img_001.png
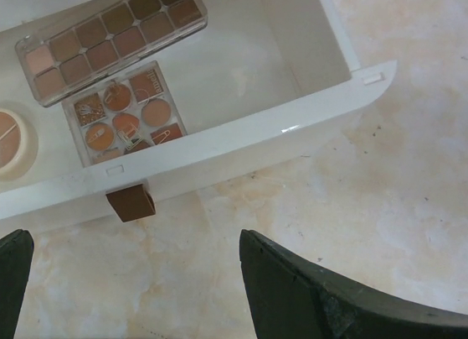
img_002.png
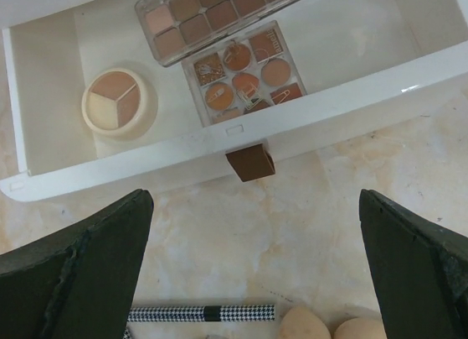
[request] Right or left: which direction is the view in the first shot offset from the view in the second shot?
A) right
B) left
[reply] A) right
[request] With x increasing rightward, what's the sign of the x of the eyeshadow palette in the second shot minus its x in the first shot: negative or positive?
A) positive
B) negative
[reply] A) positive
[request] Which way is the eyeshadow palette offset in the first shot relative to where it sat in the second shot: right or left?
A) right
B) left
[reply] B) left
